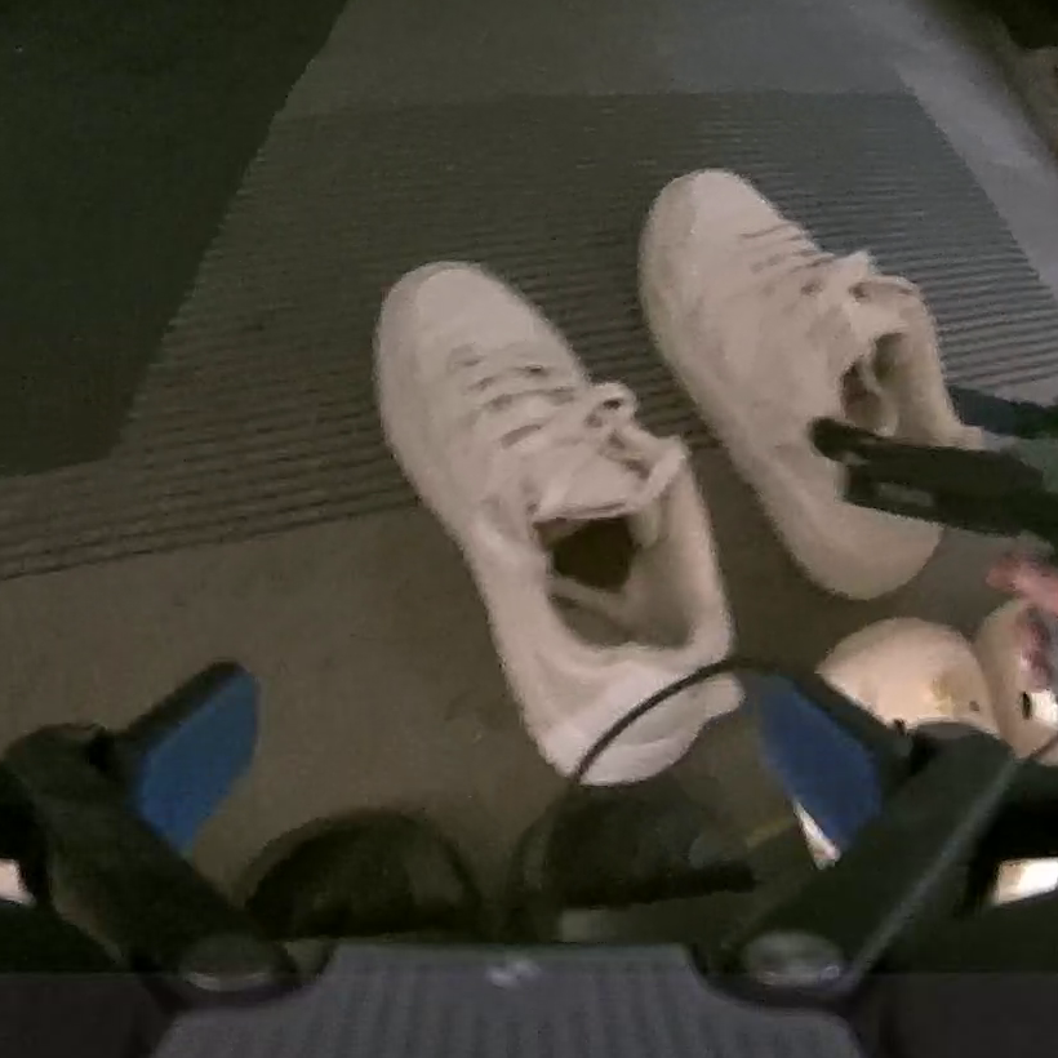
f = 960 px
**How broad is the white sneaker at pixel (578, 523)?
A: 4.0 inches
B: 2.0 inches**
A

